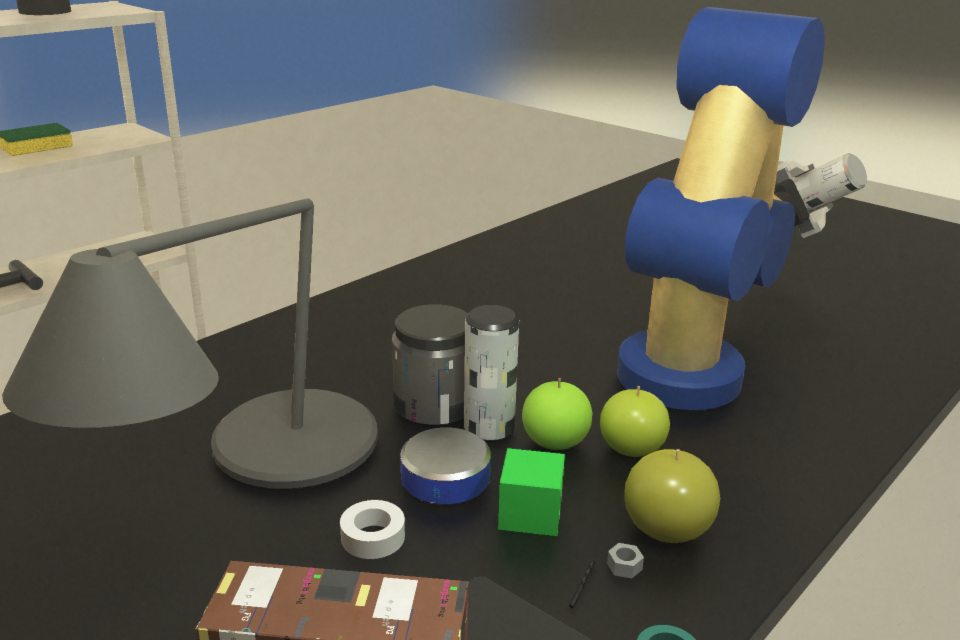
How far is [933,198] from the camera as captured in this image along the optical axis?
466.7 centimetres

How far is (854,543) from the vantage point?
222.4 cm

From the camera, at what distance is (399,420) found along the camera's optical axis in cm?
95.6

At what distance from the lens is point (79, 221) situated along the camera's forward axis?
4.12 metres

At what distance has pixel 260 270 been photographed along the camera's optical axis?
3662 mm

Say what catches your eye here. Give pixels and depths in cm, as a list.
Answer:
- cube [531,492]: 77.6 cm
- can [490,371]: 88.2 cm

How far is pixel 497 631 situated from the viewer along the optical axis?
0.68 metres

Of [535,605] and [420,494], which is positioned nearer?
[535,605]

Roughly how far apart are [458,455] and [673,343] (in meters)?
0.29

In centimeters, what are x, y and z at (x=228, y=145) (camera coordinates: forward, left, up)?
(529.9, 147.8, 102.5)

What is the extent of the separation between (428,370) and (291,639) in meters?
0.39

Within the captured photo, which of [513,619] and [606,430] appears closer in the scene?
[513,619]

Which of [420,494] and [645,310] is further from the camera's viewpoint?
[645,310]

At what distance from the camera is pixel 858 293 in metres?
1.27

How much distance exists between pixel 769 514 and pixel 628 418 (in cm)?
15.4

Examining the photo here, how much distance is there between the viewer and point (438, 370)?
2.990 ft

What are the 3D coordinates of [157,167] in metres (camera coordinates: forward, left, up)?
(4.885, 1.747, 0.826)

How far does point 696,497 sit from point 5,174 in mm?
1361
